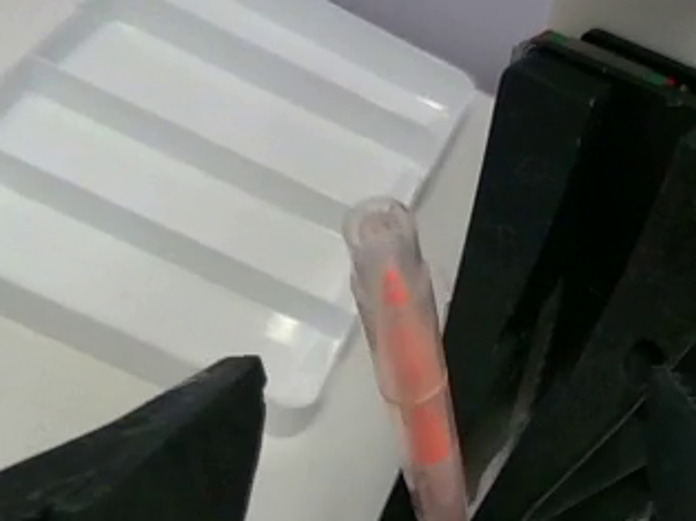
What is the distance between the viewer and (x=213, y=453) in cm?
13.2

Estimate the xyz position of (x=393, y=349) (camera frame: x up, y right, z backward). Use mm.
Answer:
(-12, 6, -114)

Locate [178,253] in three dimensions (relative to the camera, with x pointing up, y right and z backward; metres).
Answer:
(0.004, -0.103, -0.562)

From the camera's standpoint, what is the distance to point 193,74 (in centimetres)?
67.1

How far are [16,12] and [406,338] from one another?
63.5 centimetres

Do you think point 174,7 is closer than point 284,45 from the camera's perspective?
Yes

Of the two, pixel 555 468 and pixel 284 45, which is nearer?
pixel 555 468

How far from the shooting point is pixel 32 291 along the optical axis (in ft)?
1.64

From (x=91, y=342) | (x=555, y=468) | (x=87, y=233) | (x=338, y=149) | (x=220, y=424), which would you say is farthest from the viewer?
(x=338, y=149)

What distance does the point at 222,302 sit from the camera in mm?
552

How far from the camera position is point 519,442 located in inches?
6.53

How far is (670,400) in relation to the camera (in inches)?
4.91

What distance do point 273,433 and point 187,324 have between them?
85mm

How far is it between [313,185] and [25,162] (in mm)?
183

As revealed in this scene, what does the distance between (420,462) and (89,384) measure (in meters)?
0.39

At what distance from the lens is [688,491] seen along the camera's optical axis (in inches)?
4.42

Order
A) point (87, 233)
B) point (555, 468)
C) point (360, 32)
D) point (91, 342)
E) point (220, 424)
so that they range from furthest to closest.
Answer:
point (360, 32)
point (87, 233)
point (91, 342)
point (555, 468)
point (220, 424)

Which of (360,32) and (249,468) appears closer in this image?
(249,468)

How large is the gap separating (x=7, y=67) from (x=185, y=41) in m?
0.12

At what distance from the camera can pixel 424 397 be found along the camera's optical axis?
125mm

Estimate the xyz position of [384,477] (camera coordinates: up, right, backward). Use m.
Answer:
(-0.126, 0.022, -0.504)

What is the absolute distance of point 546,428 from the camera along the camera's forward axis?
0.538 ft

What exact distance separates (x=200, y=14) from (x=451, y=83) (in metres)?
0.20
